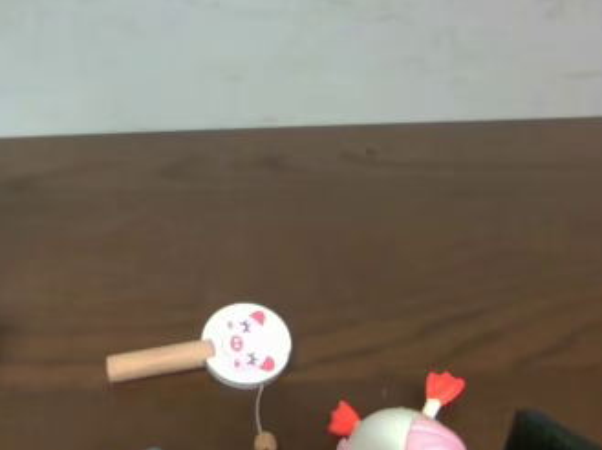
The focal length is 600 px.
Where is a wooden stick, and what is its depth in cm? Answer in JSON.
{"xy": [176, 357], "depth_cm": 32.5}
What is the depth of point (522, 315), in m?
0.369
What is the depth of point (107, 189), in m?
0.514
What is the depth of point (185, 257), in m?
0.427
